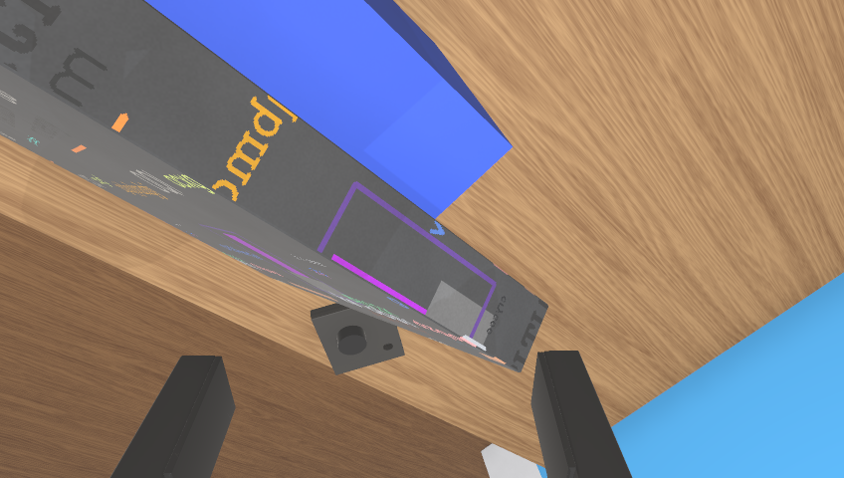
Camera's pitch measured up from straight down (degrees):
39 degrees
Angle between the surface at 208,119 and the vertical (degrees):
53 degrees
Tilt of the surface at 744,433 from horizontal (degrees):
90 degrees
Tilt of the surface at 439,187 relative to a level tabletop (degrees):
0 degrees
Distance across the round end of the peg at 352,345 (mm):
23 mm
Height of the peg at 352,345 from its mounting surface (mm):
10 mm
